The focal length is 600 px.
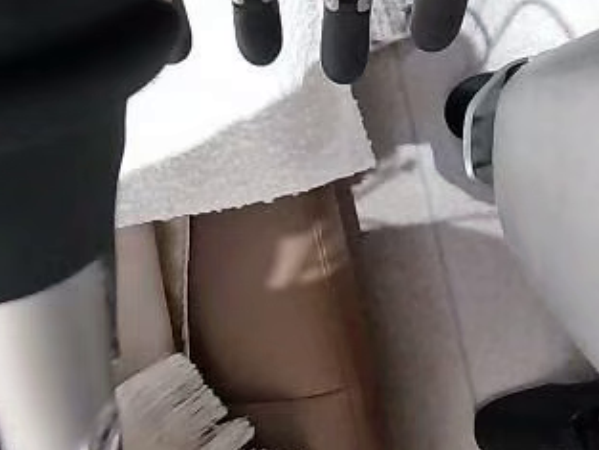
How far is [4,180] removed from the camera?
0.076 m

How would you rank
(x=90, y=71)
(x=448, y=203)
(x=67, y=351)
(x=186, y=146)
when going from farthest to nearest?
1. (x=448, y=203)
2. (x=186, y=146)
3. (x=67, y=351)
4. (x=90, y=71)

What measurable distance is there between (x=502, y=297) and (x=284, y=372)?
29.7 cm

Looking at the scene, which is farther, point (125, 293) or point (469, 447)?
point (469, 447)

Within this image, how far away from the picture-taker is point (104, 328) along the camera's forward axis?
10.7cm

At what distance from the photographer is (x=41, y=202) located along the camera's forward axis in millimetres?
82

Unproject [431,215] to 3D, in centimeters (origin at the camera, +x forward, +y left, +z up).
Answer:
(59.6, -12.8, 1.0)

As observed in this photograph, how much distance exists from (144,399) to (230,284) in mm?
88

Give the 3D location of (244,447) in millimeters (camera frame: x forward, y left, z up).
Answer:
(395, 37, -144)

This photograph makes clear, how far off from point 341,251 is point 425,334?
232 millimetres

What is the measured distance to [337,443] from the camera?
0.410 meters

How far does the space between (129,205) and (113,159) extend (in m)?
0.278

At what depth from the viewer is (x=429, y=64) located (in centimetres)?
56.7

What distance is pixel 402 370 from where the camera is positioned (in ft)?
2.080

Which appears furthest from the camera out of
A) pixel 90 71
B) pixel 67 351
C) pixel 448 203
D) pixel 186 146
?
pixel 448 203

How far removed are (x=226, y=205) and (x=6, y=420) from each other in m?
0.278

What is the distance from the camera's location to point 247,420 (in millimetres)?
395

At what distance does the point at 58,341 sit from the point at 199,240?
0.295m

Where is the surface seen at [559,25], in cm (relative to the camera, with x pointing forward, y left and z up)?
(55.1, -23.1, 17.8)

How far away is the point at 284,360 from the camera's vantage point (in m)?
0.398

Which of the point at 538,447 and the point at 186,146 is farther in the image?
the point at 538,447

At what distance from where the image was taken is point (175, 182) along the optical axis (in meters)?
0.362

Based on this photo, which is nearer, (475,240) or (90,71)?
(90,71)
